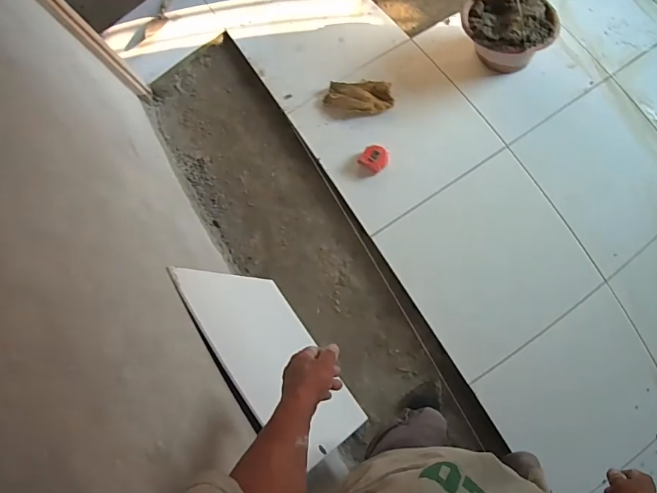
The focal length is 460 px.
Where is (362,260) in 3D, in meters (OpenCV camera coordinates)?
(0.099, 0.040, 1.340)

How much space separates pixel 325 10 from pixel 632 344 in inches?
60.73

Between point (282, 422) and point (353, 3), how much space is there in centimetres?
150.9

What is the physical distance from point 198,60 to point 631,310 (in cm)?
176.0

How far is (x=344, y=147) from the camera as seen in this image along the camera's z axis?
1.391 metres

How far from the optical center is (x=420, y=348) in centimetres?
123.5

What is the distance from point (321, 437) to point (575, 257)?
2.774 ft

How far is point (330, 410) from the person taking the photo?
1.074 meters

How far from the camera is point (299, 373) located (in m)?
0.580

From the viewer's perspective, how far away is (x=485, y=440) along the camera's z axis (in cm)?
113.3

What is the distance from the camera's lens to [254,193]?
147.6 centimetres

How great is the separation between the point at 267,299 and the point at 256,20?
1082 mm

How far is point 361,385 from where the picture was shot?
128.7cm

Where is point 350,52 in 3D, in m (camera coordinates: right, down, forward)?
(0.073, -0.661, 1.463)

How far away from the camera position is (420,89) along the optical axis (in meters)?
1.387

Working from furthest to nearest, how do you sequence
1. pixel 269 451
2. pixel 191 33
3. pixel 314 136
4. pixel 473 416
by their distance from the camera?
pixel 191 33
pixel 314 136
pixel 473 416
pixel 269 451

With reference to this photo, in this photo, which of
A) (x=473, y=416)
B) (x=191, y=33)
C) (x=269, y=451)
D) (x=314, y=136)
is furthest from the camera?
(x=191, y=33)

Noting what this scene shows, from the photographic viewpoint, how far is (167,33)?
1.671 meters

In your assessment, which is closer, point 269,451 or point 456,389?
point 269,451

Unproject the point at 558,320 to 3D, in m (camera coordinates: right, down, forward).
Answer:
(0.641, 0.207, 1.156)

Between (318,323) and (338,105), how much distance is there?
0.686m

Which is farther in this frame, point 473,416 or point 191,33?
point 191,33

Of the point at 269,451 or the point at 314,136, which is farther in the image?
the point at 314,136
